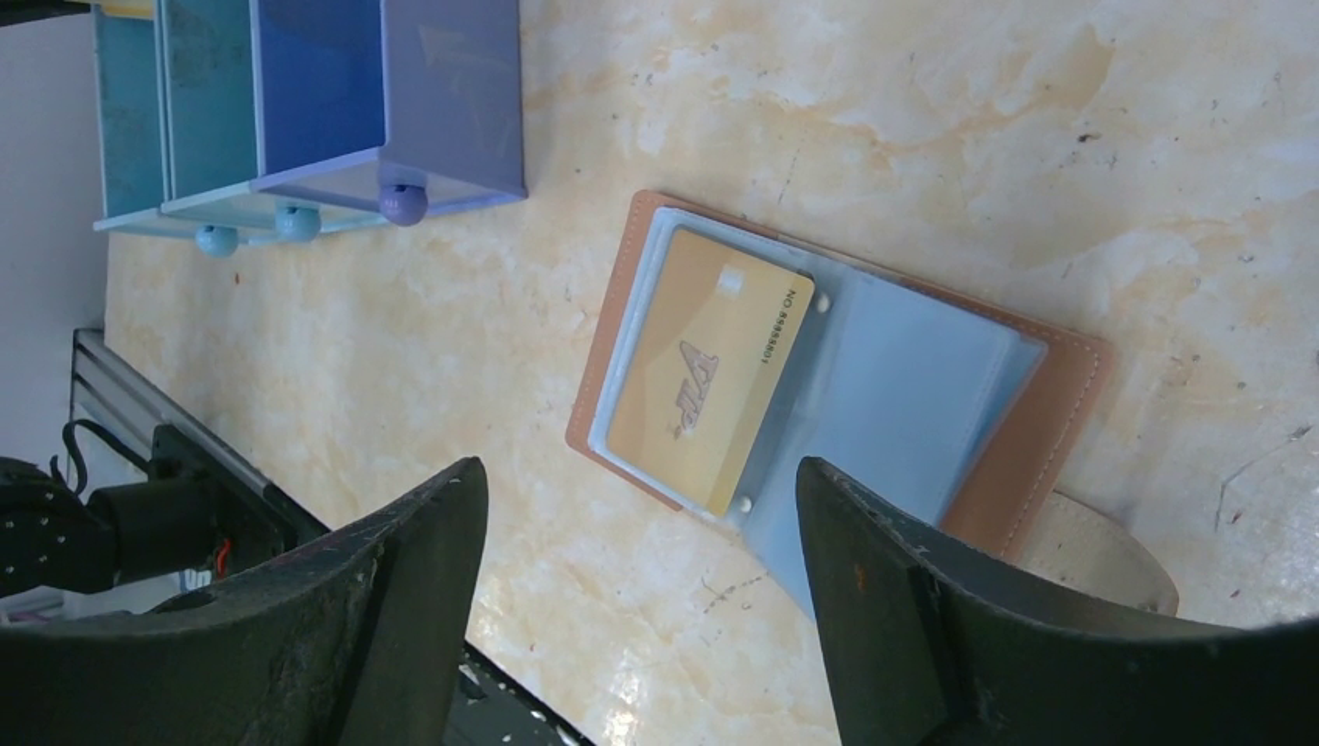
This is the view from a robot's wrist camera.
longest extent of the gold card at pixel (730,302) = 8 centimeters.
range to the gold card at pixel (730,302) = 22 centimeters.
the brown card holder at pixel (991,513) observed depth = 19 centimeters.
